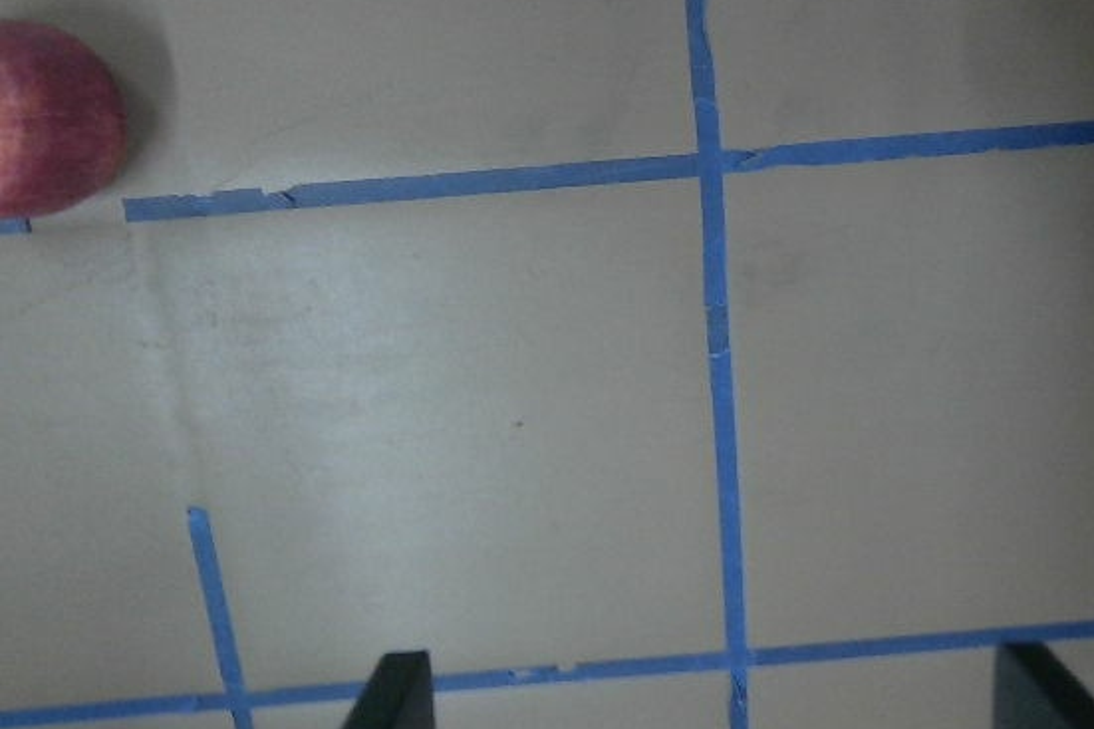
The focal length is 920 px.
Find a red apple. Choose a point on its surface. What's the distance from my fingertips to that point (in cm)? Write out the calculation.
Where the fingertips would meet: pixel (707, 668), depth ≈ 16.0 cm
Red apple: pixel (58, 116), depth ≈ 33.3 cm
Forward = object depth − fingertip depth = 33.3 − 16.0 = 17.3 cm
Right of the fingertips ≈ -22.2 cm
Down from the fingertips ≈ -13.7 cm
Total distance = √(forward² + right² + down²) = √(17.3² + (-22.2)² + (-13.7)²) = 31.3 cm
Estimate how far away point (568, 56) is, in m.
0.36
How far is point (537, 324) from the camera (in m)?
0.38
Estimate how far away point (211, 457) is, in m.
0.39
